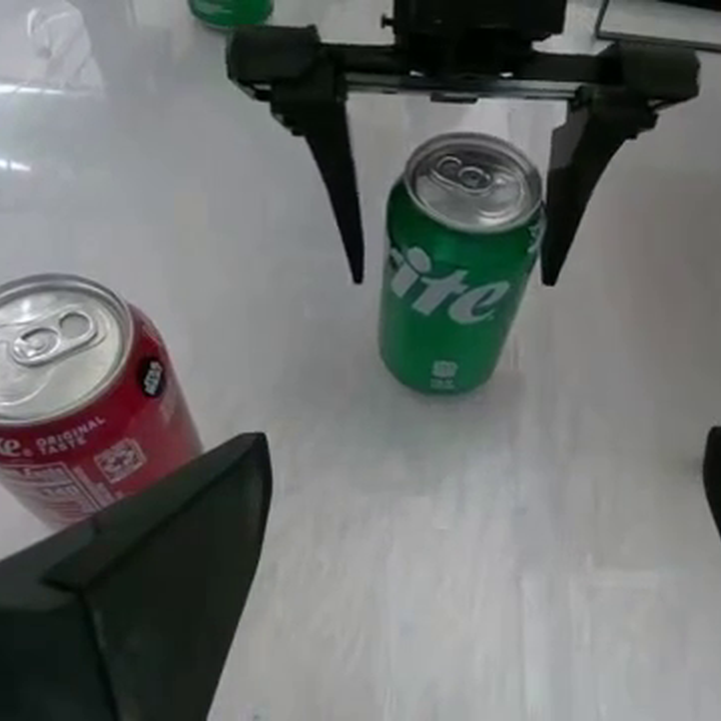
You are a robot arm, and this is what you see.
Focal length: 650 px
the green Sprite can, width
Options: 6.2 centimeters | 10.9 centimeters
6.2 centimeters
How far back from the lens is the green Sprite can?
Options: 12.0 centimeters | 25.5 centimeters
25.5 centimeters
